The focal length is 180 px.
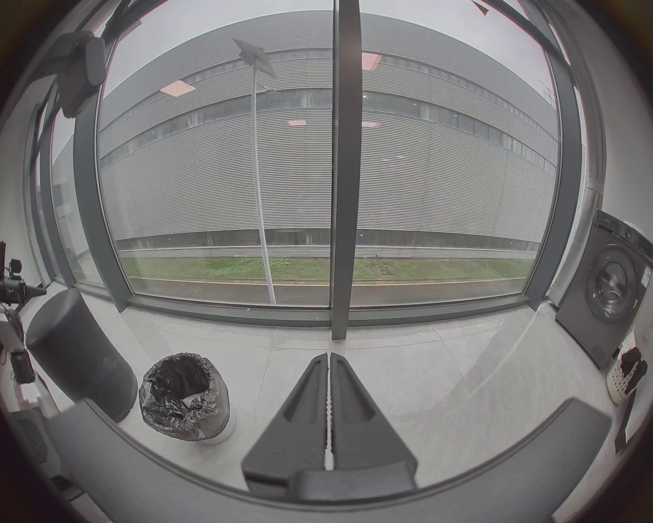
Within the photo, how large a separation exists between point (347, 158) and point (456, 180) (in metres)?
0.517

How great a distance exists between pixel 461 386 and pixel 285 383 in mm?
668

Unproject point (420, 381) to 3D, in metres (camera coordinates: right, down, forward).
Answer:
(0.360, 0.445, 0.540)

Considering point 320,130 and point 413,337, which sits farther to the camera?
point 413,337

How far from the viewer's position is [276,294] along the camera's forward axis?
84.6 centimetres

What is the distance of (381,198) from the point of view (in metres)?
0.641

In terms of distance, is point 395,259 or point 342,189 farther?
point 395,259

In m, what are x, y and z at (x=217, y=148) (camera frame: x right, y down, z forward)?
(-0.422, -0.447, 0.557)

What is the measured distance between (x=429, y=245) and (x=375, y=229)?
10.75 inches

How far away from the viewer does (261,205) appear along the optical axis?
664mm

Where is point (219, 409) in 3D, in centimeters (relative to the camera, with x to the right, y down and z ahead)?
(-24.1, 33.3, 29.3)

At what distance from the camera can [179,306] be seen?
82.7 centimetres

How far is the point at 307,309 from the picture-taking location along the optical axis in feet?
2.801

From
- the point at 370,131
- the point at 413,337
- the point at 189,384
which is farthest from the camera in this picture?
the point at 413,337

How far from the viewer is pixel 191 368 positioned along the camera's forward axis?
0.385 m

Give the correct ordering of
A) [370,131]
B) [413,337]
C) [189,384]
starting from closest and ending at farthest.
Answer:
[189,384], [370,131], [413,337]

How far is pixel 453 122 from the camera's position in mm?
484

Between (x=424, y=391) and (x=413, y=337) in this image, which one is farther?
(x=413, y=337)

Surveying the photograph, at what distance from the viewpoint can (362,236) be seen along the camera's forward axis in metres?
0.712

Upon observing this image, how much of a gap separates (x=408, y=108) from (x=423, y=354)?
0.973 meters

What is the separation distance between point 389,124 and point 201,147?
2.413 ft

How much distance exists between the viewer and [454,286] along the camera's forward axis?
82.5 cm

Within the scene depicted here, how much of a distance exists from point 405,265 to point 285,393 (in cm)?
71.4
